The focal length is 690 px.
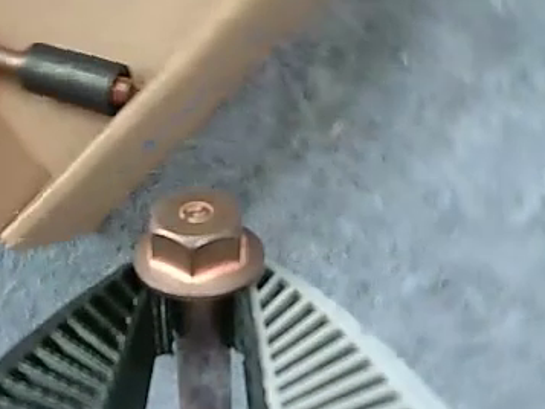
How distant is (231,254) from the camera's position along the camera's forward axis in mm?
118

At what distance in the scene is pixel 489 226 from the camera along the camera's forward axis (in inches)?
8.26

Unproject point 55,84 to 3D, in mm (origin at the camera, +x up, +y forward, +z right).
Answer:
(40, 224, -72)

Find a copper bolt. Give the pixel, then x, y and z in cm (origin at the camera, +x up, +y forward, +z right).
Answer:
[200, 258], at (-0.9, 11.5, -1.2)

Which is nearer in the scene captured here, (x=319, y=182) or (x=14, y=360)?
(x=14, y=360)

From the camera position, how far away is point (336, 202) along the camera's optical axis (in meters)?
0.220

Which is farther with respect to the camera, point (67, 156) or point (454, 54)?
point (67, 156)

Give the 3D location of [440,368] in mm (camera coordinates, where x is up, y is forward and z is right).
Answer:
(-49, 216, 50)

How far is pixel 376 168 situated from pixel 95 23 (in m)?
0.108

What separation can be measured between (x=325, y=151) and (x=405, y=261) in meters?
0.042

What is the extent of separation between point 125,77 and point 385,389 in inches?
6.24

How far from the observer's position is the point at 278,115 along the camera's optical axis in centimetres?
22.3

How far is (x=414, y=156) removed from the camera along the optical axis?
0.214 meters

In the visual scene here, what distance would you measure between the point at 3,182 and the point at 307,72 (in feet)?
0.334

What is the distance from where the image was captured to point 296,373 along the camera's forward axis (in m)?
0.097

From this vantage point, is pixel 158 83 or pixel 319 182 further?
pixel 319 182

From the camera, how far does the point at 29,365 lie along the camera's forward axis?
9.6cm

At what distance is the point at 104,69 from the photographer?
22.1 cm
